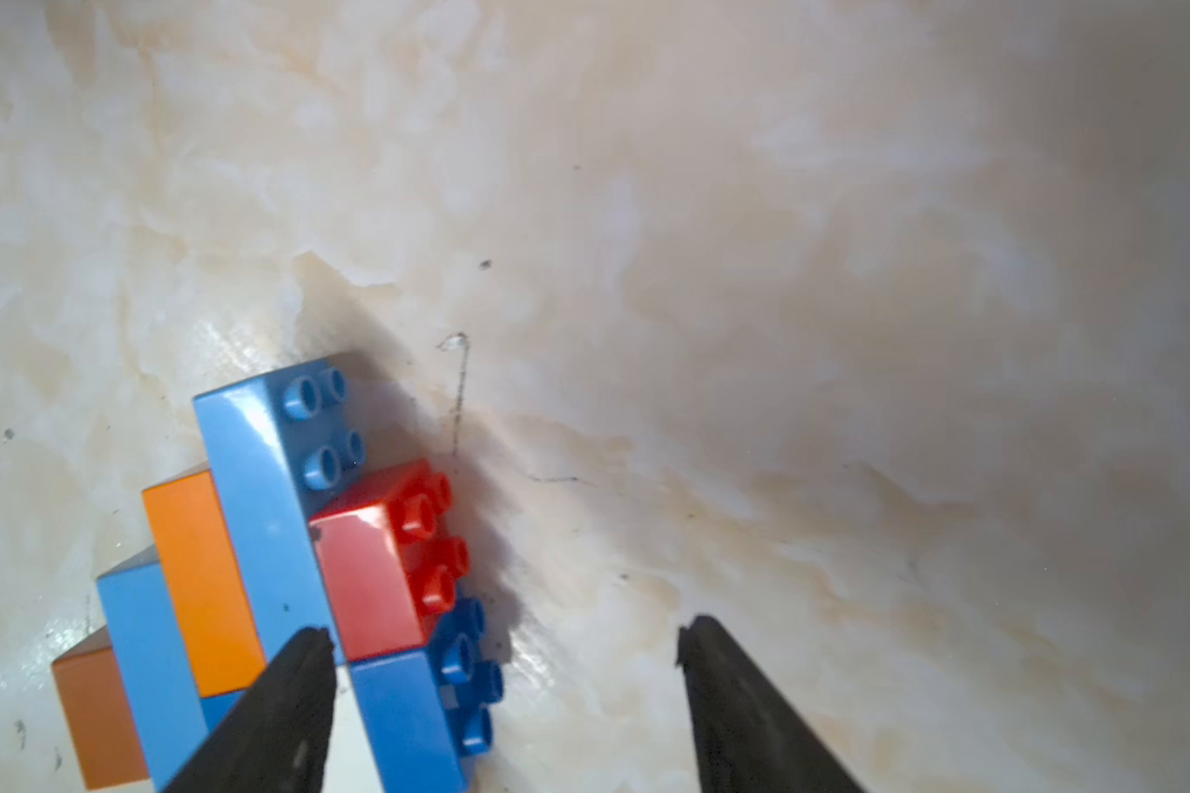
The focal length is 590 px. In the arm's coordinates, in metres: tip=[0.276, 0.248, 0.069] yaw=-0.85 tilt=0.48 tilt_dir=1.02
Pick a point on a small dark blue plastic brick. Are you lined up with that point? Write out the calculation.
Small dark blue plastic brick: pixel (426, 690)
Spot straight below the gripper: (547, 536)
Offset right in the picture ≈ -0.025 m
Offset up in the picture ≈ -0.025 m
Picture right, in the arm's axes = (cos(yaw), sin(yaw)) = (cos(-0.85), sin(-0.85)) = (0.660, -0.751)
Picture up, in the arm's axes = (-sin(yaw), cos(yaw)) = (0.751, 0.660)
Move = offset right × picture right + offset up × picture up = -0.025 × (0.660, -0.751) + (-0.025) × (0.751, 0.660) = (-0.035, 0.002) m
Goal = tip + move = (0.276, 0.248) + (-0.035, 0.002) = (0.241, 0.250) m
Length of the move = √((-0.035)² + 0.002²) = 0.035 m
Lined up (within 0.02 m)? 0.035 ≥ 0.02, so no
